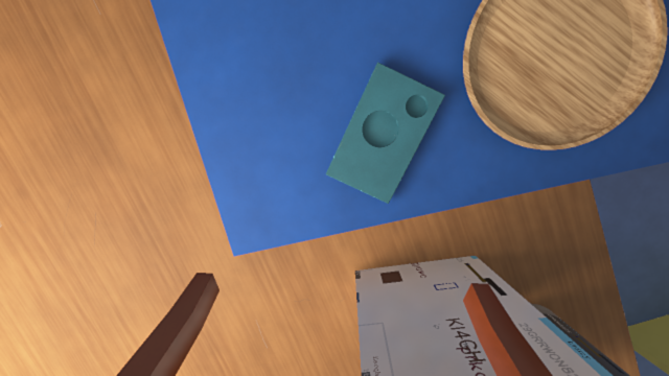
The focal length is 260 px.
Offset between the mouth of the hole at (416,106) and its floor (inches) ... 0.2 in
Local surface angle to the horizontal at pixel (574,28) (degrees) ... 0°
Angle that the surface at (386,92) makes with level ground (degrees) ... 0°
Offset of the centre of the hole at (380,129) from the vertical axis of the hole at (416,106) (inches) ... 1.3 in
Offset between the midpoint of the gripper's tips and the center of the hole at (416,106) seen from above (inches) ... 4.3 in
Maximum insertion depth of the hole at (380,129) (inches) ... 0.2 in
